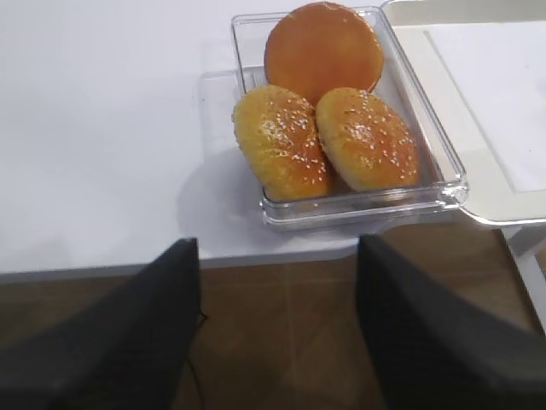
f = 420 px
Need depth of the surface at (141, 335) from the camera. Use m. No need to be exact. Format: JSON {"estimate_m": 0.07}
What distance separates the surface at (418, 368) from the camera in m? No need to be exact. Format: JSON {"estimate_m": 0.08}
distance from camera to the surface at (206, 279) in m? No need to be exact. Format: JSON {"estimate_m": 1.12}
